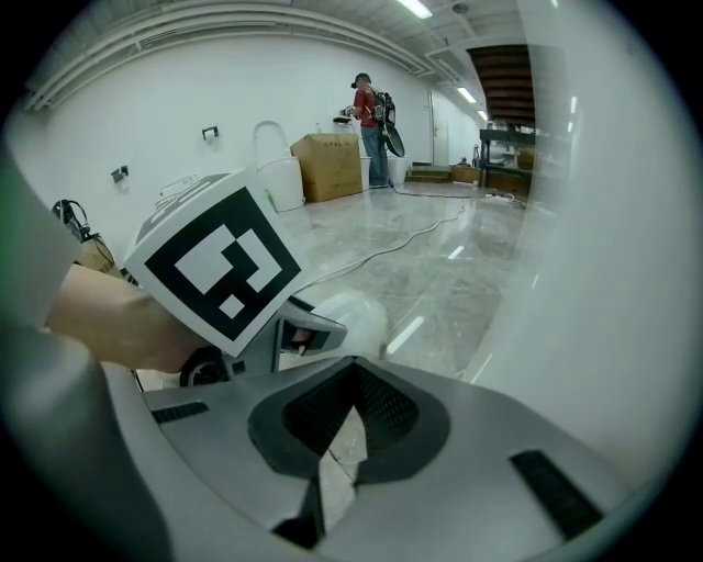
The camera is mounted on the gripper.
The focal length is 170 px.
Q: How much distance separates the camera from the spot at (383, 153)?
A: From the lens, the spot at (383, 153) is about 70.8 in away.
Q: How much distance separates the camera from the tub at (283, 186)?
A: From the lens, the tub at (283, 186) is about 49.7 in away.
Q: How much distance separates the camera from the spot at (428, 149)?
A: From the lens, the spot at (428, 149) is about 127.4 in away.
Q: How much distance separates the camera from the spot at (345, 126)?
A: From the lens, the spot at (345, 126) is about 76.9 in away.
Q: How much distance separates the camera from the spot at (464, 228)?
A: From the lens, the spot at (464, 228) is about 23.5 in away.
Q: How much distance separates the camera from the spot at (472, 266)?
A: From the lens, the spot at (472, 266) is about 15.0 in away.
